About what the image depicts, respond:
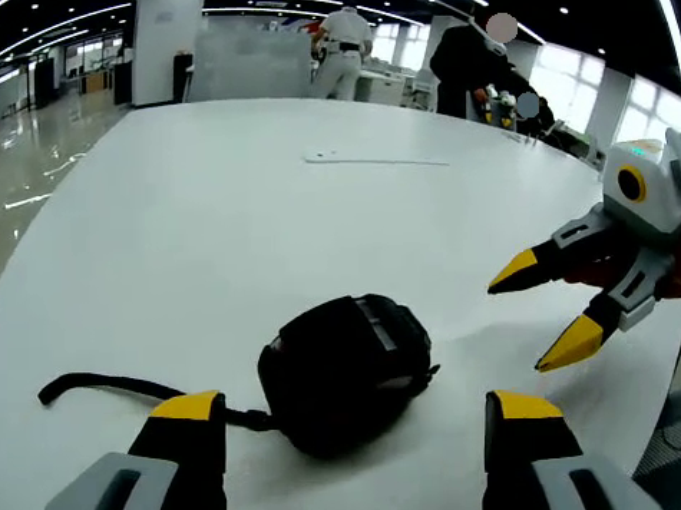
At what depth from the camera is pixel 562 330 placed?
248mm

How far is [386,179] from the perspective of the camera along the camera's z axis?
468mm

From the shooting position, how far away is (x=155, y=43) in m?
3.201

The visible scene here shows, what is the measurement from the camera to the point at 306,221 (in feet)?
1.120

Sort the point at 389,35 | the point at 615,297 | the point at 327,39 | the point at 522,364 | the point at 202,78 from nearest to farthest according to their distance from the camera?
the point at 615,297 < the point at 522,364 < the point at 202,78 < the point at 327,39 < the point at 389,35

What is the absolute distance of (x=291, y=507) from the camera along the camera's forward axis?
0.120m

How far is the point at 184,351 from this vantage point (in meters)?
0.191

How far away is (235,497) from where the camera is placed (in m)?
0.119

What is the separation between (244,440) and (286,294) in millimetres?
128

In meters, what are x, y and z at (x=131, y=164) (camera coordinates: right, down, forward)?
(-0.373, -0.158, 0.424)

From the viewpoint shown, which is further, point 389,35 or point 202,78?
point 389,35

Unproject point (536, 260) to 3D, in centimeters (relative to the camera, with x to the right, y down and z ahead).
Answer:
(13.0, 0.3, 17.1)

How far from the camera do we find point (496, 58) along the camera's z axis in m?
1.185

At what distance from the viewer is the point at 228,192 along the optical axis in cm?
37.4

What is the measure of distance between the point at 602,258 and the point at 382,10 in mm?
7327

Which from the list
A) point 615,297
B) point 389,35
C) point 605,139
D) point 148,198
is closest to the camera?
point 615,297

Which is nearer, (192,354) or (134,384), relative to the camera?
(134,384)

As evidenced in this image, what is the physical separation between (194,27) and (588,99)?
267.72 inches

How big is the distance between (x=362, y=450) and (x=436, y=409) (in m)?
0.061

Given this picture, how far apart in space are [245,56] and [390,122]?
0.594 metres

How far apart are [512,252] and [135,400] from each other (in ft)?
1.406

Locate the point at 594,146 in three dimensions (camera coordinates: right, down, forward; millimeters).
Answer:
(3878, -1715, 3238)

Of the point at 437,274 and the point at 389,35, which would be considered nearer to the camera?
the point at 437,274
